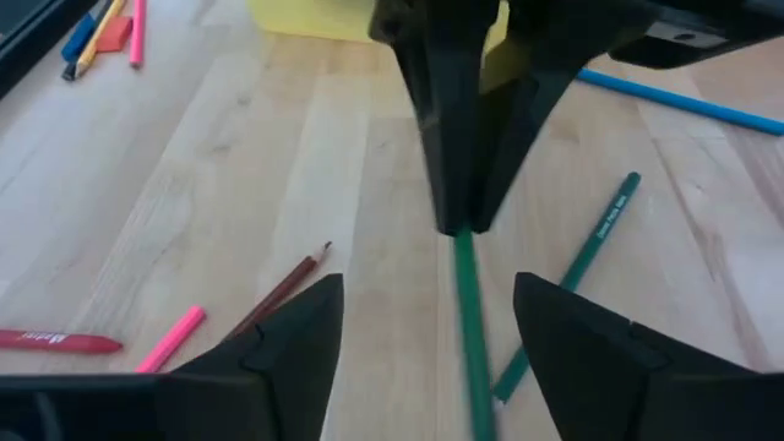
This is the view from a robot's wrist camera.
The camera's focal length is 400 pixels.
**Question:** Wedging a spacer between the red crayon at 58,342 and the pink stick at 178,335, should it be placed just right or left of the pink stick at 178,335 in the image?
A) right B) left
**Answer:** B

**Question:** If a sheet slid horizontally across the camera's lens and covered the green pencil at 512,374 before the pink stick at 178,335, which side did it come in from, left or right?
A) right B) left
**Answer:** A

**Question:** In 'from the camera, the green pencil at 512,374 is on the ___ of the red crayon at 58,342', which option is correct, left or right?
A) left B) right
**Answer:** B

